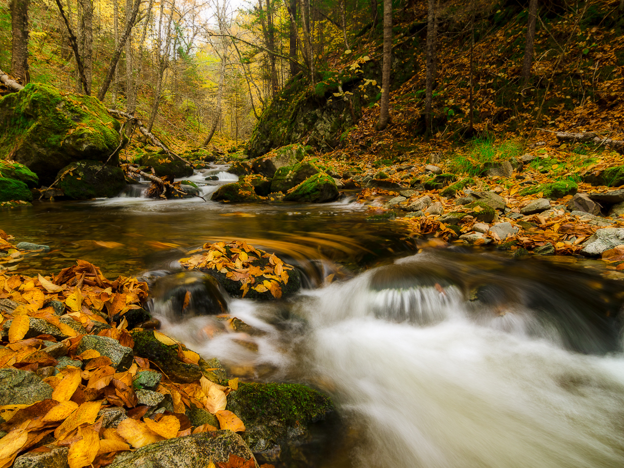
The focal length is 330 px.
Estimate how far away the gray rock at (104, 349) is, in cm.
177.7
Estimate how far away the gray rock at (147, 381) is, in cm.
173.6
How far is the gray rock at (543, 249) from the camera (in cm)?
451.2
